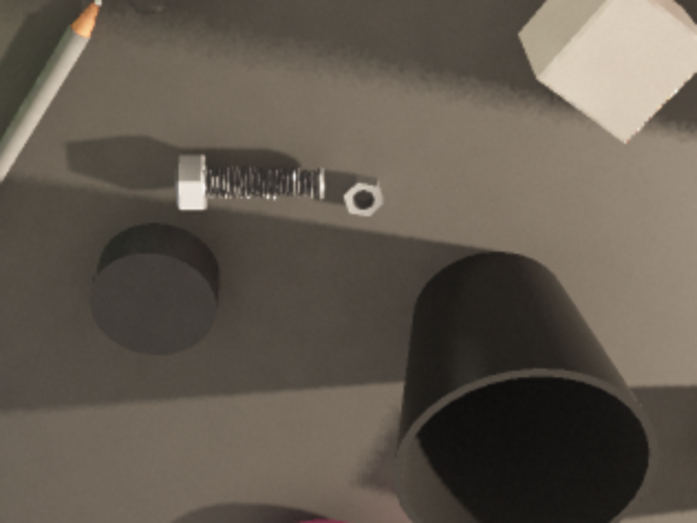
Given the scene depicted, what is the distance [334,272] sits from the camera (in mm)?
413

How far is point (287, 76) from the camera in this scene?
367 mm

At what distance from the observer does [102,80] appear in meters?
0.366

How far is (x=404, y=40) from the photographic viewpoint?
1.185ft

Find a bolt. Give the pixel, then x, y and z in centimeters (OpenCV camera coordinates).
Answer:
(237,182), at (-3.9, -2.8, 37.4)

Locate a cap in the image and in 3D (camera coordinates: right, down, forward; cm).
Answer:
(155, 290), at (-7.1, 1.1, 38.9)

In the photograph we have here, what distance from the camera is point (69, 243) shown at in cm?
40.2

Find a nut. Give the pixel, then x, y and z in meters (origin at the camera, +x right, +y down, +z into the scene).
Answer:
(367,204), at (0.007, -0.021, 0.392)

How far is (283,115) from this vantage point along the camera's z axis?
14.77 inches

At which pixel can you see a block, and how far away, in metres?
[614, 43], 0.323 metres

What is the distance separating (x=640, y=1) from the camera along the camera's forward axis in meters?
0.316

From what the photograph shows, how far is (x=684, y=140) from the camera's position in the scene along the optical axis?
0.385 meters

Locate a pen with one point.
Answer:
(29, 113)
